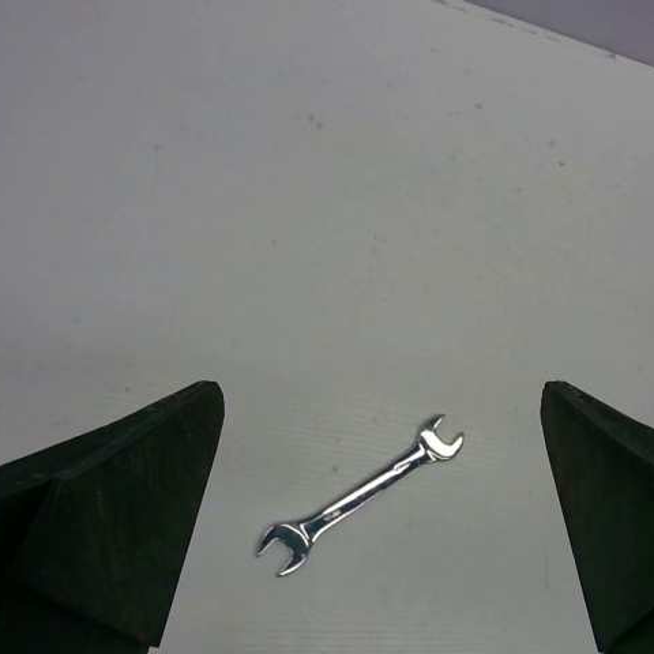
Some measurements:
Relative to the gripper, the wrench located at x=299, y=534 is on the left.
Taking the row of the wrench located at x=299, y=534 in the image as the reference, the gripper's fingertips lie above it.
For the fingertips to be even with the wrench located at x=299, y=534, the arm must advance 4 cm.
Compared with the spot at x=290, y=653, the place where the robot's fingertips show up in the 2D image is higher.
